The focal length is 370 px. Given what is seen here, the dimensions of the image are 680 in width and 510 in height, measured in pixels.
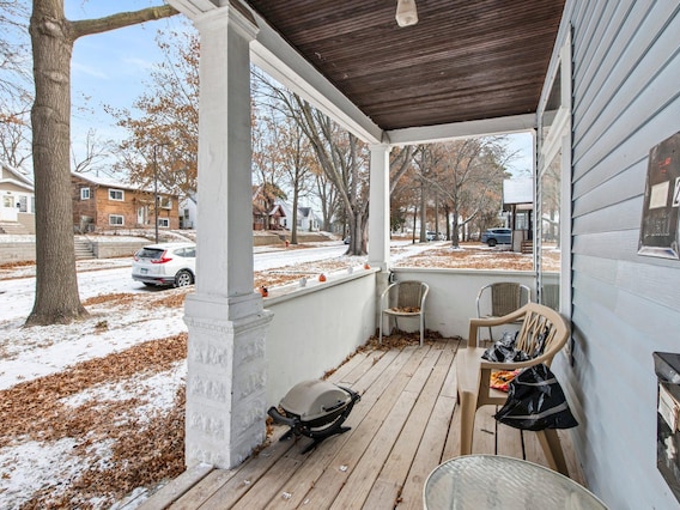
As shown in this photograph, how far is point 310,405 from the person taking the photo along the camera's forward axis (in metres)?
2.10

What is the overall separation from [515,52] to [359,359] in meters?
2.90

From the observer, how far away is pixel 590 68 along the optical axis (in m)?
1.65

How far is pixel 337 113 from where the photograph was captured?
346 centimetres

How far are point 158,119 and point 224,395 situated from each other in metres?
14.7

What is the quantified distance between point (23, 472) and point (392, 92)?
3.84 m

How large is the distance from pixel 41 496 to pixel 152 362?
2.09 metres

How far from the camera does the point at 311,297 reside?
298 centimetres

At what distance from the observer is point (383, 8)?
218 cm

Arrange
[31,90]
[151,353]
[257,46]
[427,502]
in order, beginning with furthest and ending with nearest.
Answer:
[31,90]
[151,353]
[257,46]
[427,502]

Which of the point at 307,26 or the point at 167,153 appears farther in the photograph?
the point at 167,153

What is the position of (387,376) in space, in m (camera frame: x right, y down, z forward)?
(0.41, 1.06, 3.26)

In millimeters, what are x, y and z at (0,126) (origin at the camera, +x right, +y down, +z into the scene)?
(-7737, -2930, 8339)

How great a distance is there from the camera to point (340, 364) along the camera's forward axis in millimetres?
3549

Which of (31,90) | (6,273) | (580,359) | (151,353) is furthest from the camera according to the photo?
(6,273)

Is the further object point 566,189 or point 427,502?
point 566,189

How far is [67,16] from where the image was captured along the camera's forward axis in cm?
531

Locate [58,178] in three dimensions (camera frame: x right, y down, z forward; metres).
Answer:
(-4.11, -1.11, 5.35)

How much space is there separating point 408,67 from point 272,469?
290 cm

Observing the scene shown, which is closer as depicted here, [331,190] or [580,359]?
[580,359]

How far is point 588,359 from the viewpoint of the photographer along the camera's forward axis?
1673 millimetres

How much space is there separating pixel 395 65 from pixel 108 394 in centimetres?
365

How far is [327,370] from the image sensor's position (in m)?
3.30
